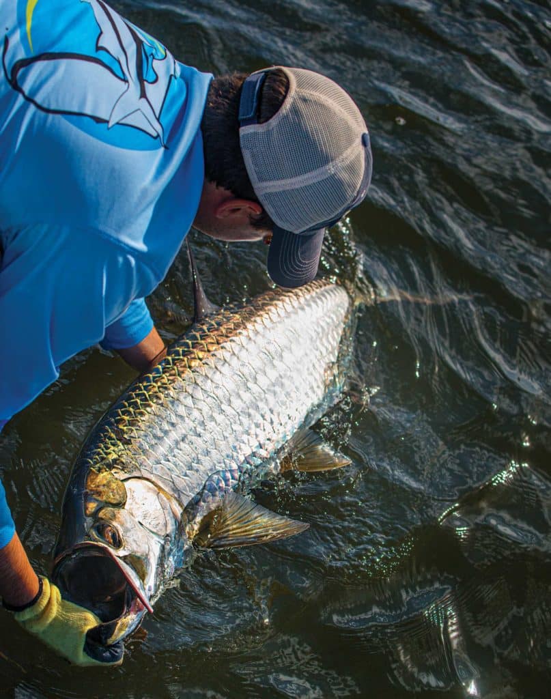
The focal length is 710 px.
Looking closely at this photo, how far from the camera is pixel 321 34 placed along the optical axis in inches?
281

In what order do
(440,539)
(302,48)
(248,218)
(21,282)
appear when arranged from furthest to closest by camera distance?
1. (302,48)
2. (440,539)
3. (248,218)
4. (21,282)

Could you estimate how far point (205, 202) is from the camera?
2793 mm

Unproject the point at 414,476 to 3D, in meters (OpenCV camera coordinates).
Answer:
(0.86, 0.78, 4.38)

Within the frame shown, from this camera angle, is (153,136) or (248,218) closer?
(153,136)

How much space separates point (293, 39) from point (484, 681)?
585cm

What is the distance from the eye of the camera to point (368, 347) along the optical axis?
4941 millimetres

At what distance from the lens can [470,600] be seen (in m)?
3.99

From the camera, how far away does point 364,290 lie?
5.15 m

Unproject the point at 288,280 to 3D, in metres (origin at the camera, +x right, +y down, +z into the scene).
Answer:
(0.06, -0.32, 3.26)

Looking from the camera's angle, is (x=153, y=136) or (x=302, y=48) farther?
(x=302, y=48)

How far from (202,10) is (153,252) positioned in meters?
5.24

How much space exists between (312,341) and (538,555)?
1855 mm

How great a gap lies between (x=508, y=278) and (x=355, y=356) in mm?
1641

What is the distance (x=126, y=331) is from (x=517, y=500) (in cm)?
262

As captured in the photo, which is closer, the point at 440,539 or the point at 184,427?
the point at 184,427

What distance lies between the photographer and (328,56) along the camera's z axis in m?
6.90

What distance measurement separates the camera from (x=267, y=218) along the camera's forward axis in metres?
2.88

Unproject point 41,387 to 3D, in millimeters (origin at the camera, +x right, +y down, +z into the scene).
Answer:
(-853, 138, 2584)

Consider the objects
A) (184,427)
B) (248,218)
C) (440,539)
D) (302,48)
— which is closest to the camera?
(248,218)

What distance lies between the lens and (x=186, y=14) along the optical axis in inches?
264

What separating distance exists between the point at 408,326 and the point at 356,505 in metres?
1.53

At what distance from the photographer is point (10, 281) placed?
2.27 meters
